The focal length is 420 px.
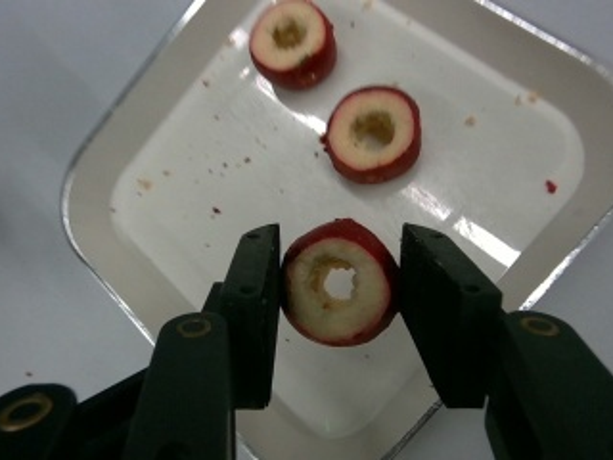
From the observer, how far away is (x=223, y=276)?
5.97 inches

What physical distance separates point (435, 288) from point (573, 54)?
0.087 metres

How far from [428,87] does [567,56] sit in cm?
4.1

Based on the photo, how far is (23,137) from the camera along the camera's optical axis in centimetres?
19.1

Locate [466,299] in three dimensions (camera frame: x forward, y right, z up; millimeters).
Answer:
(67, 26, -11)

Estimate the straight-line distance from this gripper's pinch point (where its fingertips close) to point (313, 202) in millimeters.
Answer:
38

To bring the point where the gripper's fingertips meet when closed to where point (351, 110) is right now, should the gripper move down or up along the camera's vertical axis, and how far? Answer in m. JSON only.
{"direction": "up", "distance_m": 0.043}

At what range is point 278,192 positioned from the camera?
15.0 cm

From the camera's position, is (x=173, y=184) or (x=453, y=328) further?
(x=173, y=184)

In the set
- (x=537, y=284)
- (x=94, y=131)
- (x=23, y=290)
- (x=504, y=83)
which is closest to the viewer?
(x=537, y=284)

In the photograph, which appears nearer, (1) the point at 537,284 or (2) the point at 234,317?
(2) the point at 234,317

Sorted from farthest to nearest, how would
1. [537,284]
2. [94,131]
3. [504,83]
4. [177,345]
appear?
1. [94,131]
2. [504,83]
3. [537,284]
4. [177,345]

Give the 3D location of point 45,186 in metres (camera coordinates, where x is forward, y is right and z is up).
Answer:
(0.183, -0.116, 0.019)

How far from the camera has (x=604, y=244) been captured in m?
0.125

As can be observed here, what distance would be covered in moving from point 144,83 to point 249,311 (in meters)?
0.122

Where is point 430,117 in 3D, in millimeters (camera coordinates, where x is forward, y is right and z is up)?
(140, 42, 38)

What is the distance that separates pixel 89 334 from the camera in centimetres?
16.7

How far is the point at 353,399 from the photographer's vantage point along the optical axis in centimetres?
13.4

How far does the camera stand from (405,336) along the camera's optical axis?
13.3 cm

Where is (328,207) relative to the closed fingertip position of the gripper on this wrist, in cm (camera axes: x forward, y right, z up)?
(3.2, -0.1, 1.4)

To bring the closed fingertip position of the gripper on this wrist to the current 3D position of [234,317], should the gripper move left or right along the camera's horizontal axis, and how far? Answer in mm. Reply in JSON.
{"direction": "left", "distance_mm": 21}

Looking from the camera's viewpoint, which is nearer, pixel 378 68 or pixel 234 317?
pixel 234 317

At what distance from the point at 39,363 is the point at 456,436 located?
163 millimetres

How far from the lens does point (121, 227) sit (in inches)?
6.54

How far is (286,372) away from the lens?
141 millimetres

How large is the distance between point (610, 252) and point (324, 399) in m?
0.099

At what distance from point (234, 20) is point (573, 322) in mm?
160
